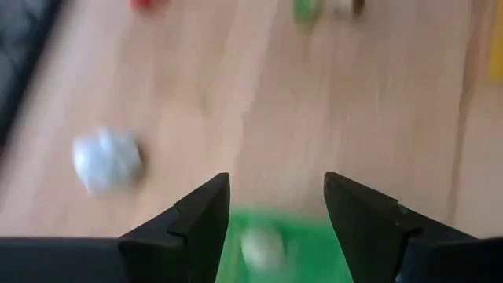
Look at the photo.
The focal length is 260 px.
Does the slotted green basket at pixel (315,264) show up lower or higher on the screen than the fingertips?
The slotted green basket at pixel (315,264) is lower in the picture.
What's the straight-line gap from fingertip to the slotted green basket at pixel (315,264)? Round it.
14 centimeters in a straight line.
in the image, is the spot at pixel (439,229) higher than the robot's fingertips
No.
